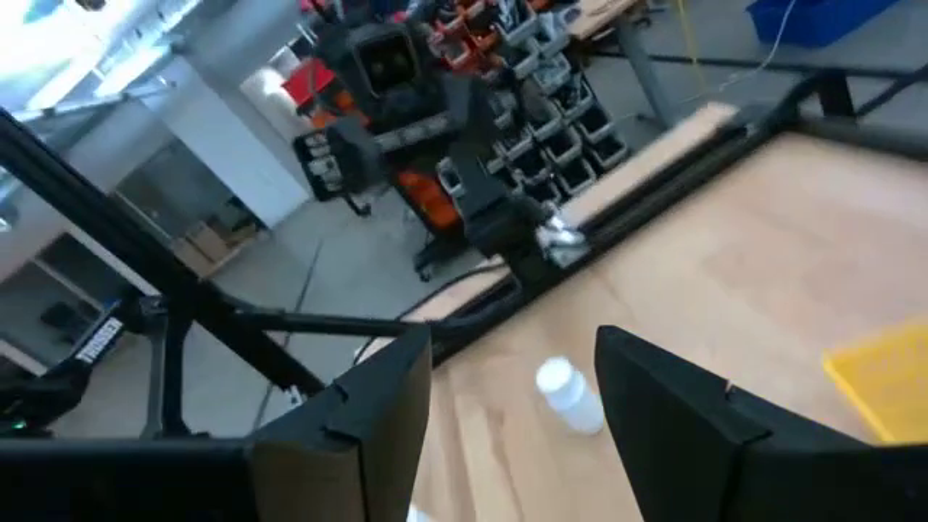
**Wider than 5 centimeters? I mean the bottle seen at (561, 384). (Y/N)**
N.

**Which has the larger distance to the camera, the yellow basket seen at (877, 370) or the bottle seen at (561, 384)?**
The bottle.

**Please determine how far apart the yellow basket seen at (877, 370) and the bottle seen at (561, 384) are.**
About 8.6 inches.

